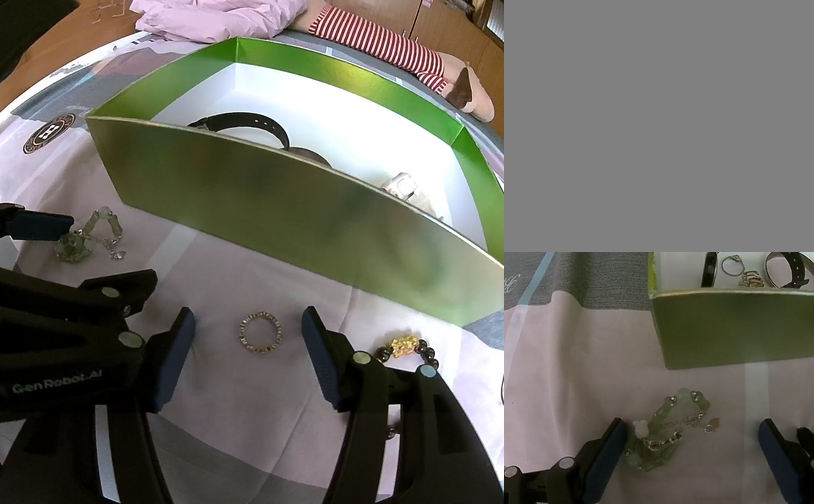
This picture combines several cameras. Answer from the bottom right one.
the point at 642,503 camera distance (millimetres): 105
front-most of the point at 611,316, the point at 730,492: point at 730,492
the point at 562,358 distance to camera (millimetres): 120
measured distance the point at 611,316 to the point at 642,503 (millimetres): 118
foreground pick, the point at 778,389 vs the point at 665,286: point at 778,389
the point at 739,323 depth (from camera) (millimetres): 72
